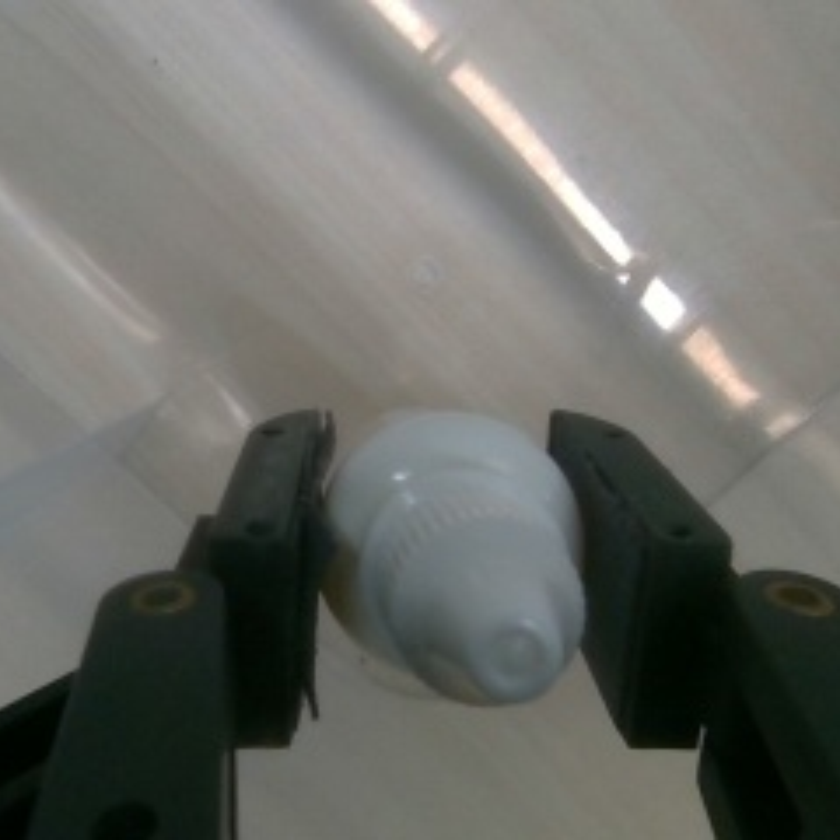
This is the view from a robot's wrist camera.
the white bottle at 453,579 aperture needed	26 mm
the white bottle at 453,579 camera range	71 mm
